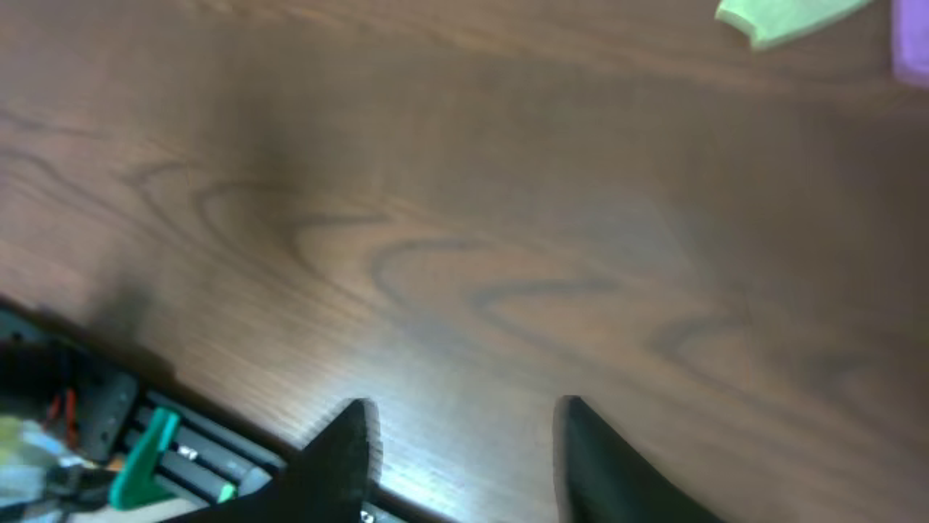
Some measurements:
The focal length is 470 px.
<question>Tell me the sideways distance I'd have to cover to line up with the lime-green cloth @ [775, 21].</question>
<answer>right by 24.3 centimeters</answer>
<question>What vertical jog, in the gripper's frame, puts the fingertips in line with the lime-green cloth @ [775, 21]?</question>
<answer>up by 8.9 centimeters</answer>
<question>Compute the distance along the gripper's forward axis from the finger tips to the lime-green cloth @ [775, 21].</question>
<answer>about 33.7 centimeters</answer>
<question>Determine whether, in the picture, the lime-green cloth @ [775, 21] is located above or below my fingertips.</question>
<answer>above</answer>
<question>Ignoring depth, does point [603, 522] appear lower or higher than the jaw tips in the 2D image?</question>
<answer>lower</answer>
